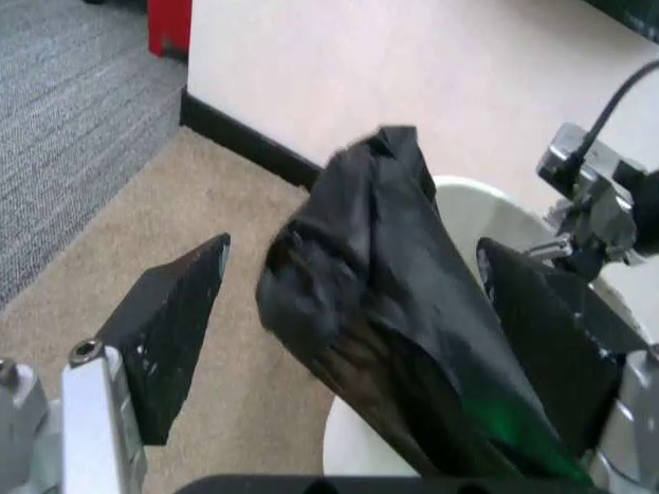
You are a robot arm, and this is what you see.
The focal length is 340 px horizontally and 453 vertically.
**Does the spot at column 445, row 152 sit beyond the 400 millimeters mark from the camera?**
yes

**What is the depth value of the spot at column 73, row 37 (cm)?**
73.9

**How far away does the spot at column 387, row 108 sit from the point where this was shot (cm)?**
60.1

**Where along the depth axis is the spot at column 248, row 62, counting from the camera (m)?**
0.619

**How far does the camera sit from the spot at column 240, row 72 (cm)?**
63.0

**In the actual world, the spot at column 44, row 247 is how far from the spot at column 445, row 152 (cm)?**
62.5

